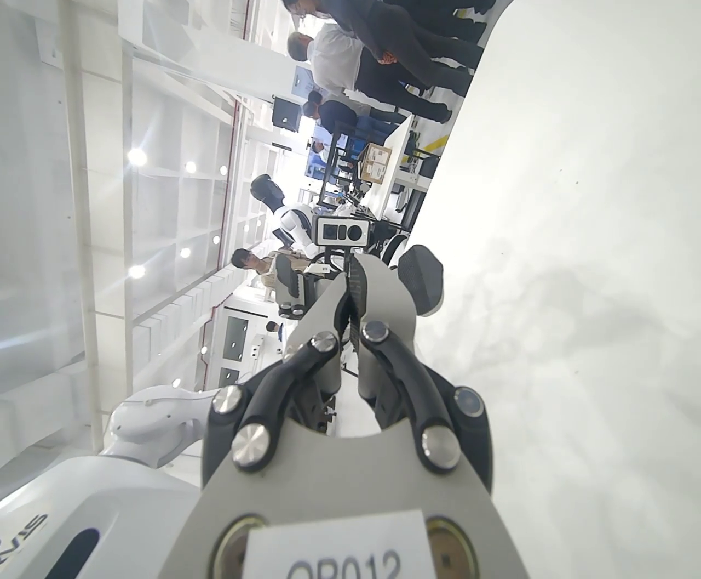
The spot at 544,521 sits 17 cm from the camera.
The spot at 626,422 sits 15 cm from the camera.
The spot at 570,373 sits 18 cm from the camera.
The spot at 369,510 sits 5 cm from the camera.
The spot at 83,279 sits 286 cm from the camera.
